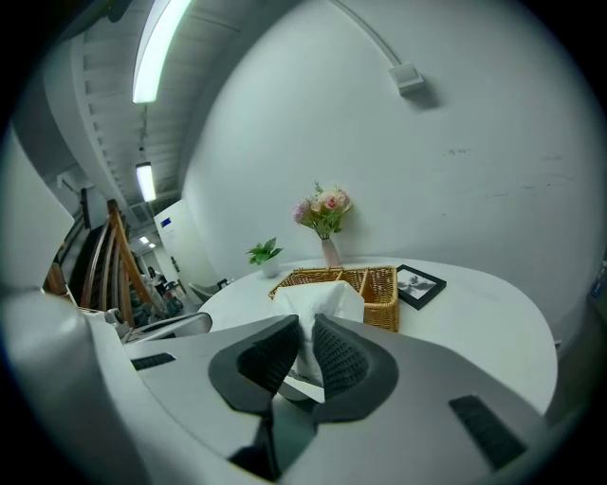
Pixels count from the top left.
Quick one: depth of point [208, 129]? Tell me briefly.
Looks like 99.4 cm.
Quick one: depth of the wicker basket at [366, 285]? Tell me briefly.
Looks like 31.0 cm.
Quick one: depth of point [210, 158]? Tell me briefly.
Looks like 110.6 cm.
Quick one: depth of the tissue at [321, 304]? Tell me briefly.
Looks like 11.3 cm.
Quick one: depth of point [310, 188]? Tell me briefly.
Looks like 63.3 cm.
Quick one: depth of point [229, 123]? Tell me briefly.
Looks like 79.0 cm.
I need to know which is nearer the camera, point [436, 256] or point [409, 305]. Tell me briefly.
Looks like point [409, 305].
